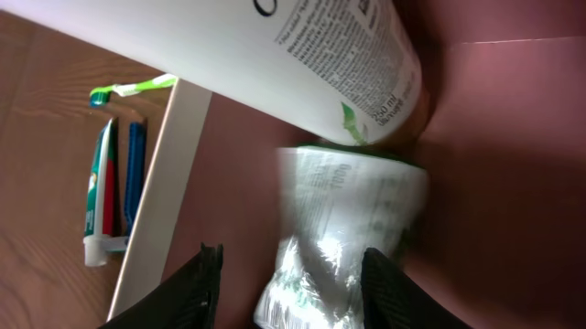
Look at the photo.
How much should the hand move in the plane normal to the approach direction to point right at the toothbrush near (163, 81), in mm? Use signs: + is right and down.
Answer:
(-111, -29)
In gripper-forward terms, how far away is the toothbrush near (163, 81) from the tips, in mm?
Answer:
189
